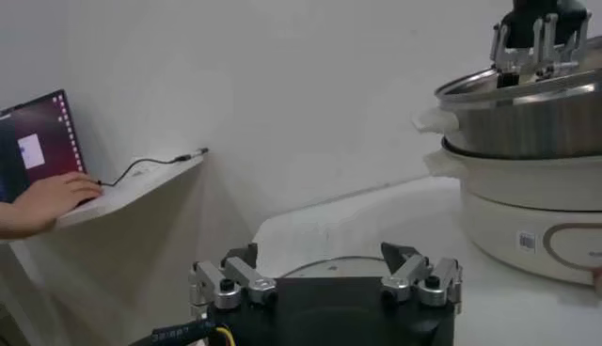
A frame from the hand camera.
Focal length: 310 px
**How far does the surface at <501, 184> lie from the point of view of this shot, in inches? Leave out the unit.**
12.7

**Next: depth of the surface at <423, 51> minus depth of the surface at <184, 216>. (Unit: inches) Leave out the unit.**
-7.0

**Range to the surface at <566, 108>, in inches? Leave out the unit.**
10.0

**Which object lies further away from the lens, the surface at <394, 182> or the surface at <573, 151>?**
surface at <394, 182>

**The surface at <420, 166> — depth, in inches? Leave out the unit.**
28.8

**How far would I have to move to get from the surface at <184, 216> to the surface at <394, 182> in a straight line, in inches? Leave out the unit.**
22.0

